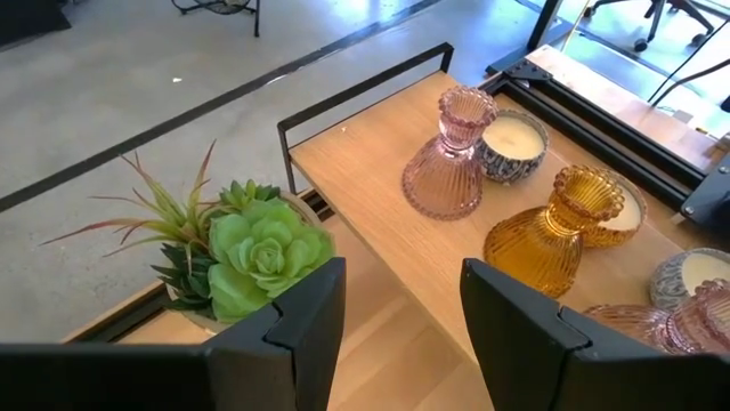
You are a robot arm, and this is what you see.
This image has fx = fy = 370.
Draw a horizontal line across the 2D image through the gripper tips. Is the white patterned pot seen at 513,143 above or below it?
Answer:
above
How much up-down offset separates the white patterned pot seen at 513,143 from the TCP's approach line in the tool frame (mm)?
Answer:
2 up
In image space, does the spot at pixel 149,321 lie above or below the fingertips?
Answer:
below
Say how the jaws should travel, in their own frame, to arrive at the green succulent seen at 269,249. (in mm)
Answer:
84 left; 67 down; 152 forward
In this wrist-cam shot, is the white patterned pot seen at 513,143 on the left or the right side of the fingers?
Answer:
right
